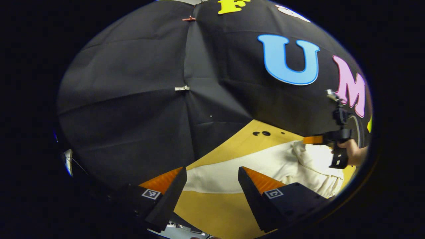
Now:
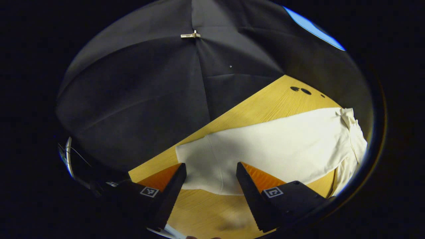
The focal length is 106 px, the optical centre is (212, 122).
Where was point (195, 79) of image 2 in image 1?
[183, 125]
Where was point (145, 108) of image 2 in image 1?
[145, 144]
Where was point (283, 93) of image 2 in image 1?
[245, 138]
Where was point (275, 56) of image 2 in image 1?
[245, 105]
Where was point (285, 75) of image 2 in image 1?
[253, 119]
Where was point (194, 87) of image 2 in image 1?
[182, 131]
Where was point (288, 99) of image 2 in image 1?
[248, 143]
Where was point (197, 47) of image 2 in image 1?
[186, 99]
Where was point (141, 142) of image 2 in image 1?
[138, 170]
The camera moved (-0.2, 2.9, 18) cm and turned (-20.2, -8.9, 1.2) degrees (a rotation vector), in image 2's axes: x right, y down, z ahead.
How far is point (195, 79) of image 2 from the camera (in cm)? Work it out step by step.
Same point in image 1: (183, 125)
Lens distortion: too large to triangulate
Depth ≈ 47.2 cm
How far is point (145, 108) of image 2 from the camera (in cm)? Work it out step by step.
Same point in image 1: (145, 144)
Lens distortion: too large to triangulate
Depth ≈ 39.5 cm
